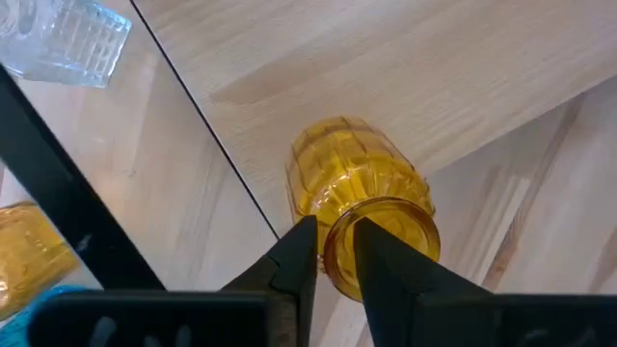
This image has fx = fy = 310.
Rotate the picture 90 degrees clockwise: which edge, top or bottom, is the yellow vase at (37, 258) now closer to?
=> Top
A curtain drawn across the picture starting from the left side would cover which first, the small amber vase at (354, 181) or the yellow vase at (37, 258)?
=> The yellow vase
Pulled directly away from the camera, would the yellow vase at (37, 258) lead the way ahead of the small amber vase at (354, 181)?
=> Yes
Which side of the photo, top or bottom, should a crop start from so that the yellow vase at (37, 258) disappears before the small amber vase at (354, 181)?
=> Bottom
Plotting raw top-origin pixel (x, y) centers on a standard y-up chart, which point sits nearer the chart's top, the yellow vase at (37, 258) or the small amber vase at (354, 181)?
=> The yellow vase
